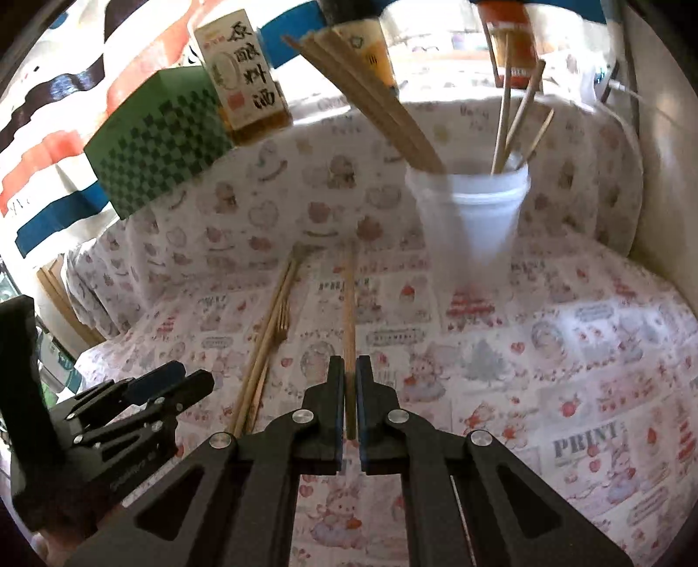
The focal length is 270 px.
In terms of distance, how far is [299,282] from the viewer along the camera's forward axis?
280 millimetres

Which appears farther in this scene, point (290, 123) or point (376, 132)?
point (290, 123)

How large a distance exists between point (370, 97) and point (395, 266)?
0.176 metres

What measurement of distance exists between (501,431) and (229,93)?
36.0 centimetres

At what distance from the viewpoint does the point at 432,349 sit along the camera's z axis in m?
0.180

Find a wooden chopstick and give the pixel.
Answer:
(348, 314)

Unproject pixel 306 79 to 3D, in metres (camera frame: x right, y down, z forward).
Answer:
(-0.050, -0.252, 0.236)

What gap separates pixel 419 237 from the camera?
28.4 cm

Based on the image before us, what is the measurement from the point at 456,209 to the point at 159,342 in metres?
0.345

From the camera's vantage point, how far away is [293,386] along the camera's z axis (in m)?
0.186

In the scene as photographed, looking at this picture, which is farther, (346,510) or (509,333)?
(509,333)

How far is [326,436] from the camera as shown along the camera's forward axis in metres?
0.071

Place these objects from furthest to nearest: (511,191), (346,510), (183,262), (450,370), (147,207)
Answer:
(183,262) > (147,207) > (450,370) > (511,191) > (346,510)

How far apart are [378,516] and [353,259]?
0.238 metres

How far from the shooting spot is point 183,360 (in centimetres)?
23.7

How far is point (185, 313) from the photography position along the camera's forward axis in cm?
30.0

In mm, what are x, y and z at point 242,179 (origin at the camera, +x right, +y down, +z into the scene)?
(-113, -123, 250)

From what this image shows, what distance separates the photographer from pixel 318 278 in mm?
276

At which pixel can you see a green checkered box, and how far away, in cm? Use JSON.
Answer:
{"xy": [161, 139], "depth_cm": 19.2}

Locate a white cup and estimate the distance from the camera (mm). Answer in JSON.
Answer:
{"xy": [473, 218], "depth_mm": 155}

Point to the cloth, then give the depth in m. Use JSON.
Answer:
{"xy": [545, 370], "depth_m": 0.138}
